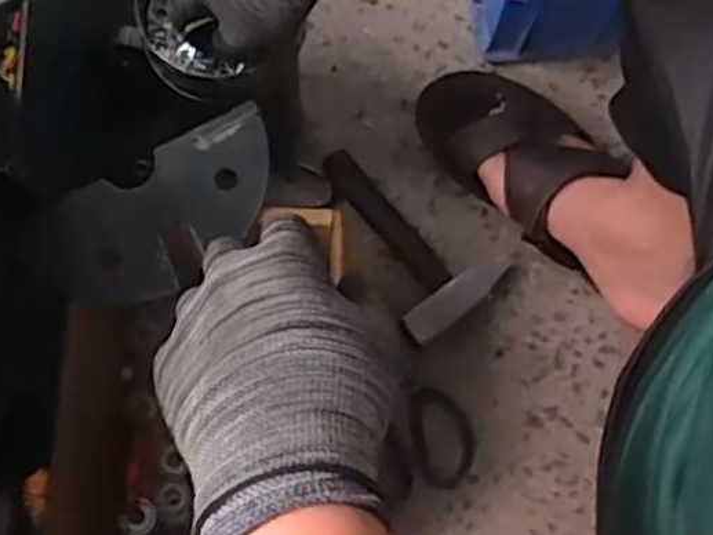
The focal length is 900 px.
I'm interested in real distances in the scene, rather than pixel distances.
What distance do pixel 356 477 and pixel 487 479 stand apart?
52.4 cm

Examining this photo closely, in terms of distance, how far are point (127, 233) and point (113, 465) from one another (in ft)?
0.778

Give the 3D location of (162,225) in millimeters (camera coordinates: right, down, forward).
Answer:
(-134, -29, 617)

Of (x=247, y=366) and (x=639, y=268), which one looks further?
(x=639, y=268)

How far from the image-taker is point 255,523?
0.948 feet

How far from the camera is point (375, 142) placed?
2.828 ft

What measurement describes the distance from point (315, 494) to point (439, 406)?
1.740 ft

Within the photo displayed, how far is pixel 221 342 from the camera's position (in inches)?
13.66

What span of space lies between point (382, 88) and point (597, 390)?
0.347m

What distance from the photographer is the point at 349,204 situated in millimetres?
842

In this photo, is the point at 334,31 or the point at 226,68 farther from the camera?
the point at 334,31

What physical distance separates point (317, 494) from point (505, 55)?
2.204 ft

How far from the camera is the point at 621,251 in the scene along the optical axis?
2.456 ft

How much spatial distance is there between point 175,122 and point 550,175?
13.49 inches

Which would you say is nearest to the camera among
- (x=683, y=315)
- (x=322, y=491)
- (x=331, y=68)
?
(x=322, y=491)

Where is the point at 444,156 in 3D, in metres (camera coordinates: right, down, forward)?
(0.082, -0.103, 0.844)

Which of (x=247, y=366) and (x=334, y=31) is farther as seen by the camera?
(x=334, y=31)

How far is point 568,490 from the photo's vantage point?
800 mm

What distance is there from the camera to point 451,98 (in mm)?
838

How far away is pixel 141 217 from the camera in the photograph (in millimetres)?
619

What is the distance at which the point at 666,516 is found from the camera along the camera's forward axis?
368mm

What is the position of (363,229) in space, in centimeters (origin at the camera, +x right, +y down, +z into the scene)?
(0.6, -3.5, 83.9)

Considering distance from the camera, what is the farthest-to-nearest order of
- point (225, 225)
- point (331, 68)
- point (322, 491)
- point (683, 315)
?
point (331, 68)
point (225, 225)
point (683, 315)
point (322, 491)
